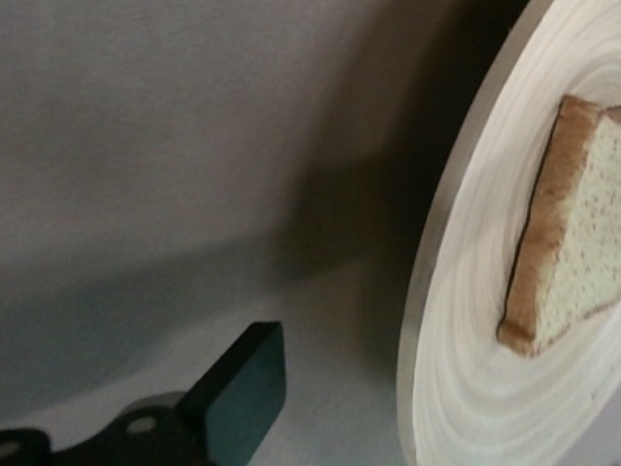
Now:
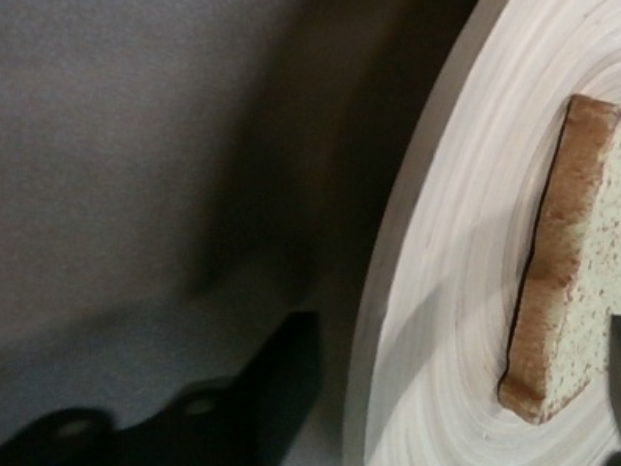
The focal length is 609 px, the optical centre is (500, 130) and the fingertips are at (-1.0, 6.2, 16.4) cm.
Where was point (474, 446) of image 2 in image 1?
[479, 374]
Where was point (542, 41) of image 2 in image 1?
[543, 60]
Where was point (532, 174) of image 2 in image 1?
[530, 159]
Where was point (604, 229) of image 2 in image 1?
[586, 203]
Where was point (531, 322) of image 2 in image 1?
[525, 278]
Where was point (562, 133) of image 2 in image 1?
[554, 126]
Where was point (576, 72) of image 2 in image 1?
[567, 77]
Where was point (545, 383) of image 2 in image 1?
[535, 326]
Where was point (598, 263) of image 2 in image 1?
[580, 231]
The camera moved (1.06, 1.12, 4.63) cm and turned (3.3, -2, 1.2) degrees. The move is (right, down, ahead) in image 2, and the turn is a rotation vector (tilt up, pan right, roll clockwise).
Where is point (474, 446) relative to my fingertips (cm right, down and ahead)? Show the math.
In image 1: (479, 374)
Lens distortion: small
Corrected for the turn = (479, 374) rotated by (-3.3, 2, -1.2) degrees = (506, 416)
Parallax in x = 506 - 474 = 32 px
Pixels from centre = 506 - 500 = 6 px
Depth = (focal length · move right - pixels from centre · move ahead) / parallax = (609 · 1.06 - 6 · 4.63) / 32 = (645.54 - 27.78) / 32 = 617.76 / 32 = 19.3 cm
Right of the camera = (x - centre x) · depth / focal length = (474 - 500) · 19.3 / 609 = -0.8 cm
Down from the camera = (y - centre y) · depth / focal length = (446 - 130) · 19.3 / 609 = 10.0 cm
From the fingertips = (right, down, depth) - fingertips = (-0.8, 10.0, 19.3) - (-1.0, 6.2, 16.4) = (0.2, 3.8, 2.9) cm
Between the fingers? no
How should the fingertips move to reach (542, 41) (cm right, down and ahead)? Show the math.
In image 1: (543, 60)
Lens distortion: small
Corrected for the turn = (543, 60) rotated by (-3.3, 2, -1.2) degrees = (563, 94)
Parallax in y = 94 - 41 = 53 px
Pixels from centre = 94 - 130 = -36 px
Depth = (focal length · move down - pixels from centre · move ahead) / parallax = (609 · 1.12 - (-36) · 4.63) / 53 = (682.08 - (-166.68)) / 53 = 848.76 / 53 = 16.0 cm
Right of the camera = (x - centre x) · depth / focal length = (542 - 500) · 16.0 / 609 = 1.1 cm
Down from the camera = (y - centre y) · depth / focal length = (41 - 130) · 16.0 / 609 = -2.3 cm
From the fingertips = (right, down, depth) - fingertips = (1.1, -2.3, 16.0) - (-1.0, 6.2, 16.4) = (2.1, -8.5, -0.4) cm
Between the fingers? no
